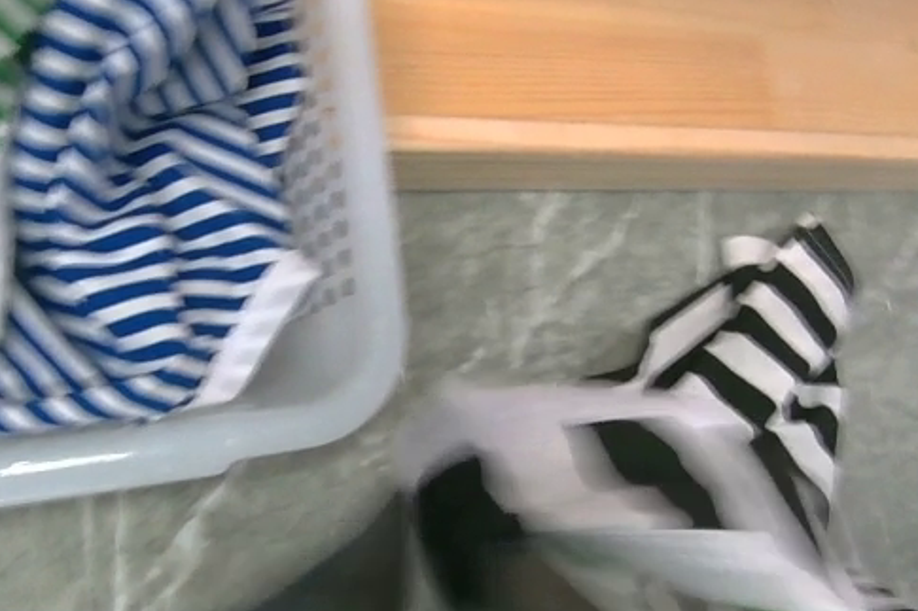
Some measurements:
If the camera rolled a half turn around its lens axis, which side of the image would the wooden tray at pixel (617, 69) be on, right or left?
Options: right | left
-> left
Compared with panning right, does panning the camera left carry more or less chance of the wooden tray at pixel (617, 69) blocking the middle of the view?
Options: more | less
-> less
